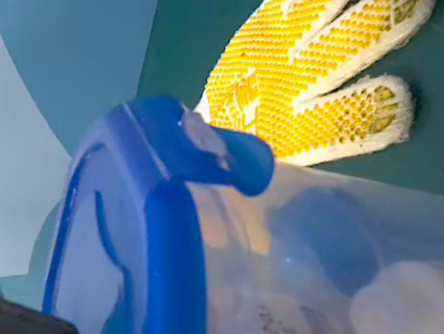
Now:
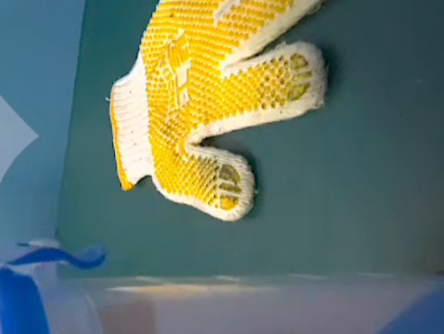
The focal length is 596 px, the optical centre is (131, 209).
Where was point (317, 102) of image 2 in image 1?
[402, 135]
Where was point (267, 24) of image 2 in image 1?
[349, 59]
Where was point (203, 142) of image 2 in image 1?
hidden
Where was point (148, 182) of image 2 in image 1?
hidden
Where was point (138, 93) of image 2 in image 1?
hidden
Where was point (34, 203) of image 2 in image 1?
hidden
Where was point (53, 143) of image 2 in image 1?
hidden
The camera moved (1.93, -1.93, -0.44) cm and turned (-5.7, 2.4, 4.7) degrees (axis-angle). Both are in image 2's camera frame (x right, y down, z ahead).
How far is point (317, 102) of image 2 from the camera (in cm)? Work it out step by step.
Same point in image 1: (402, 135)
Lens distortion: small, but non-square pixels can throw off triangulation
Estimated depth ≈ 24.5 cm
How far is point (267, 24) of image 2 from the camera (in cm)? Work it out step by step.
Same point in image 1: (349, 59)
Lens distortion: small, but non-square pixels can throw off triangulation
Estimated depth ≈ 27.4 cm
